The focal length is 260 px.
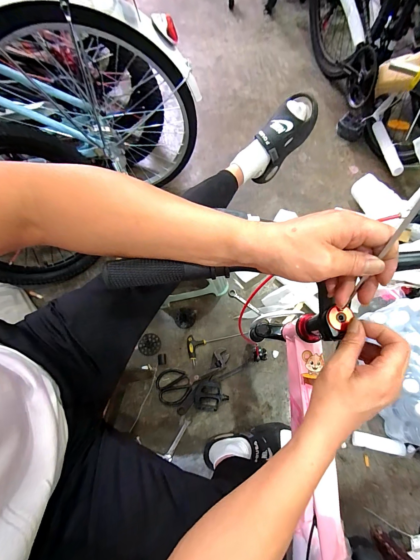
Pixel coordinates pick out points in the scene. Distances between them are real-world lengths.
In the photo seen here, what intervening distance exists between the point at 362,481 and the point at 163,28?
1.268 metres

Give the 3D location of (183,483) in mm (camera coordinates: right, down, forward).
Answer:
(-38, 310, 352)

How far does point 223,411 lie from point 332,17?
1.818m

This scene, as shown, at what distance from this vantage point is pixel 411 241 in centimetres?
86.7

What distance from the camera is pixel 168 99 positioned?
1.374m

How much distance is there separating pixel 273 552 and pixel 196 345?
671 mm

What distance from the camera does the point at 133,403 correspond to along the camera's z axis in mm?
827

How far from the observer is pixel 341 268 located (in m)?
0.222

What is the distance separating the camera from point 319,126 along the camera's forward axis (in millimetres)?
1232

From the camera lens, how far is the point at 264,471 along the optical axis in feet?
0.803

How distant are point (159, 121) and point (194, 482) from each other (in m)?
0.963

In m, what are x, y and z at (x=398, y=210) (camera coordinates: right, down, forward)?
(0.686, -0.239, 0.885)

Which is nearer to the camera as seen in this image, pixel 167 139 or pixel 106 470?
pixel 106 470

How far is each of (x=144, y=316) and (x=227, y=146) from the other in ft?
3.010

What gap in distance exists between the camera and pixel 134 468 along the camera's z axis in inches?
15.11

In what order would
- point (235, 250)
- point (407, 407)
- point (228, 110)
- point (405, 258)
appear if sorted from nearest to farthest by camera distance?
point (235, 250), point (405, 258), point (407, 407), point (228, 110)

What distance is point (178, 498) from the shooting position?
1.037ft

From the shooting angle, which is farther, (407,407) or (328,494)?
(407,407)

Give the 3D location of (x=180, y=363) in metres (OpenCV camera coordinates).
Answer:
(-0.091, 0.295, 0.846)

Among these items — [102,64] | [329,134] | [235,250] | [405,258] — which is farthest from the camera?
[329,134]

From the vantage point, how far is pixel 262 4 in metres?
1.659

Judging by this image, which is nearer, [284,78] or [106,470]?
[106,470]

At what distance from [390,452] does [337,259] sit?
0.790 meters
